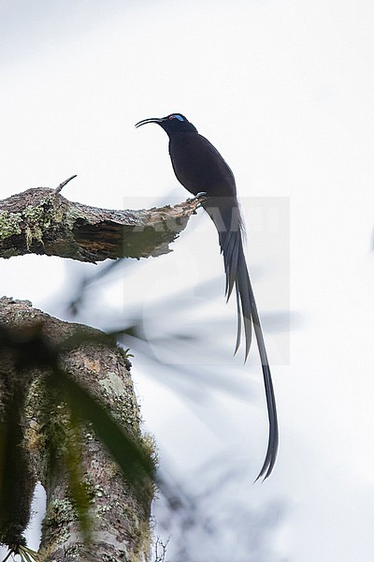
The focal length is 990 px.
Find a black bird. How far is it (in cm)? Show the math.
Pixel: (228, 226)
Endpoints: (180, 113), (267, 476)
Size in the image = √((267 - 180)² + (476 - 113)²) = 373 px
Physical size ≈ 87.0 cm
Depth = focal length · physical size / size in the image = 990 · 87.0 / 373 = 230.9 cm
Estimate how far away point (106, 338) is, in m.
1.030
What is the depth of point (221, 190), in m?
2.302
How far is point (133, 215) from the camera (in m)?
1.749
